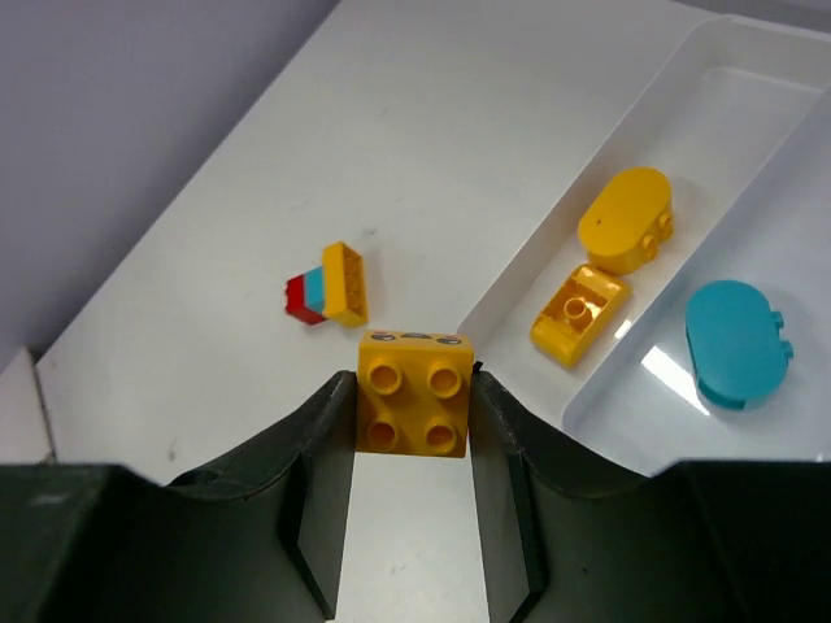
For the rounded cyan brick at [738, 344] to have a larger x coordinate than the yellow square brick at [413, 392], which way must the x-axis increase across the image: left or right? right
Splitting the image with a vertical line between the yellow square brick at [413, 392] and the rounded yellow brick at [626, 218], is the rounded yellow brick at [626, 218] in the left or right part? right
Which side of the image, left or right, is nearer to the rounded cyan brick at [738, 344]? right
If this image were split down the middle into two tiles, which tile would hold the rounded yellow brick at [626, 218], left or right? right
